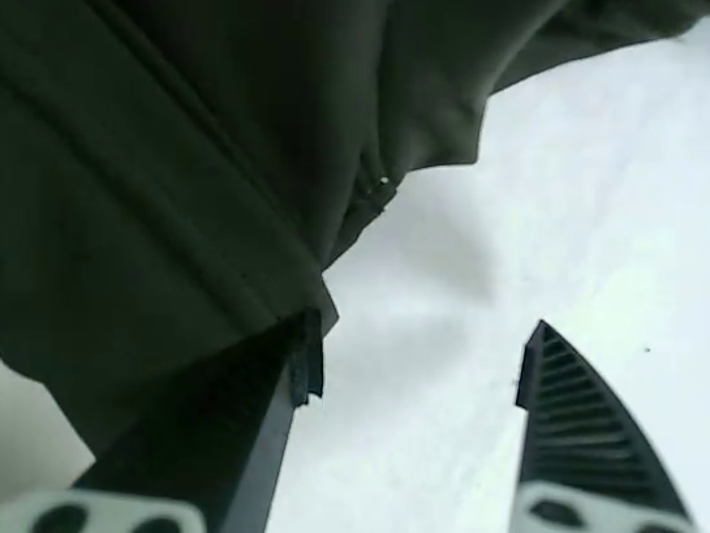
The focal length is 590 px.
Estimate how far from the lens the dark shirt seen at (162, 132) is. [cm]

I'd estimate 11.3 centimetres.

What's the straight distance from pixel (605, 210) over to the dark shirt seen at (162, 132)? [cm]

I get 9.4 centimetres.

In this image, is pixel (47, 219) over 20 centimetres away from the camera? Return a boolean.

false

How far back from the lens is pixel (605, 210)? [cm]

Roughly 12.8 centimetres from the viewpoint.

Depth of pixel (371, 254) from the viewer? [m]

Close to 0.126 metres.

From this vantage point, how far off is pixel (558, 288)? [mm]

The camera is 132 millimetres from pixel (558, 288).

